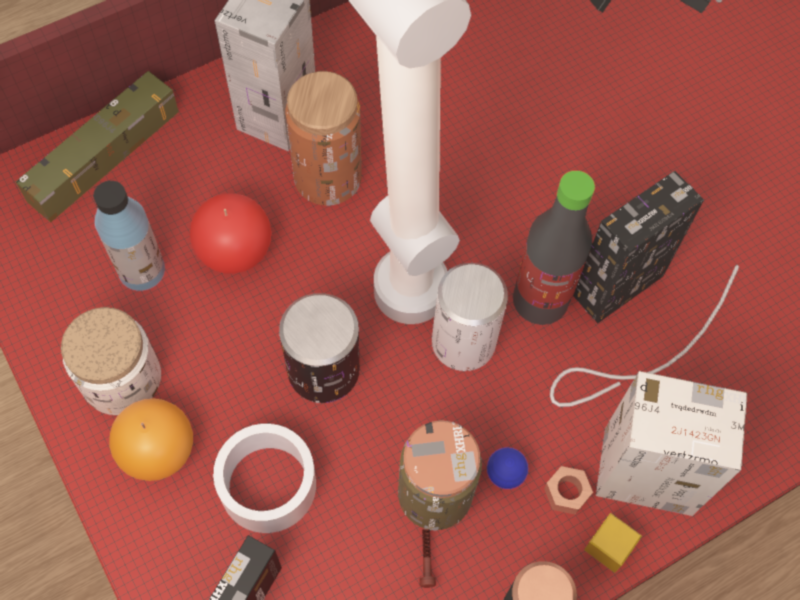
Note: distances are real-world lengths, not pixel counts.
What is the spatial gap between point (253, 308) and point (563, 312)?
324mm

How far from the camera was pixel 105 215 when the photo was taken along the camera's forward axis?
1.03 meters

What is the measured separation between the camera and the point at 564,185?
949 millimetres

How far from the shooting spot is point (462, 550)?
1.04 meters

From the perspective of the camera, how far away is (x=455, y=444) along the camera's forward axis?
95.6 centimetres

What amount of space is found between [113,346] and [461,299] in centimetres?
32.8

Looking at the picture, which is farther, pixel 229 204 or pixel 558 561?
pixel 229 204

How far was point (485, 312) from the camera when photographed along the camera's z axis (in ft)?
3.33

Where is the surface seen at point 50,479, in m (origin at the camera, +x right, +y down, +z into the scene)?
(-0.542, 0.278, 1.693)

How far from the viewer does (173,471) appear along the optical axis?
1.03 meters

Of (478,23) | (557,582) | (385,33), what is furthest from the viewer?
(478,23)

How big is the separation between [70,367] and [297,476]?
0.787ft

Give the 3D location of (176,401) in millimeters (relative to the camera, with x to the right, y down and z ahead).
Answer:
(-225, 102, 1101)

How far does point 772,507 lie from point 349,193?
0.92 metres

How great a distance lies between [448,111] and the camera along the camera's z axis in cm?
125.8

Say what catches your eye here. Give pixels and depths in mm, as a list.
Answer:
- box [672,444]: 926 mm
- jar [324,137]: 1080 mm

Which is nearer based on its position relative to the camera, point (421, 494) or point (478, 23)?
point (421, 494)

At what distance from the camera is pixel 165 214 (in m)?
1.19
